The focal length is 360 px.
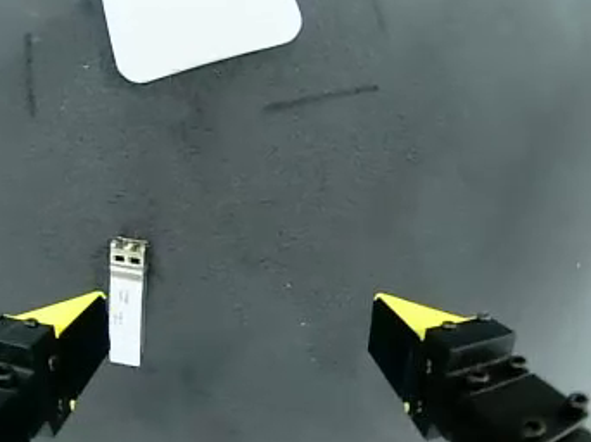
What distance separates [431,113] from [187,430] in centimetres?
19.6

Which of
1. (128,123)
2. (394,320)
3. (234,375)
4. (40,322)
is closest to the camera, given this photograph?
(40,322)

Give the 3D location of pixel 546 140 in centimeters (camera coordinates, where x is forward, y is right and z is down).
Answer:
(18.1, 15.7, -4.1)

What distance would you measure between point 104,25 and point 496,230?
0.220m

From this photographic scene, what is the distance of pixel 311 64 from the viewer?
14.7 cm

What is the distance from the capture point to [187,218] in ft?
0.472

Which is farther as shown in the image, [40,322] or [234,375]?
[234,375]

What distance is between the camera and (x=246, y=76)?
0.142m

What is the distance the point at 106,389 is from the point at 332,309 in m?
0.114

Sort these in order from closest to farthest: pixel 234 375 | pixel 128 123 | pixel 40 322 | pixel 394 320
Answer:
pixel 40 322 < pixel 394 320 < pixel 128 123 < pixel 234 375

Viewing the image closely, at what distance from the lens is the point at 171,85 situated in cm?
13.6

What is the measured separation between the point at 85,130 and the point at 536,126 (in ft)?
0.786

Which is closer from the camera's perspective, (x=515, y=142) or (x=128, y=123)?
(x=128, y=123)

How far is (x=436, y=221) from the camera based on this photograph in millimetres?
168

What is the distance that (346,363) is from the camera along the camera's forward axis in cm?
16.8

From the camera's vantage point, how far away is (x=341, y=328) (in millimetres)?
165

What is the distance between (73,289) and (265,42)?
137 millimetres

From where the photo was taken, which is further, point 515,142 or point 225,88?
point 515,142

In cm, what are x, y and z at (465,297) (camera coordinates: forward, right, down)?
(17.9, 9.2, 4.3)

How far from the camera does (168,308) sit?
0.147 m

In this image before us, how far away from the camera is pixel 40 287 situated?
133mm

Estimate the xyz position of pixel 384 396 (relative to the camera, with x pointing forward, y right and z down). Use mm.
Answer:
(176, 50, 95)

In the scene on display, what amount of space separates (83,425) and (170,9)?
0.687 ft
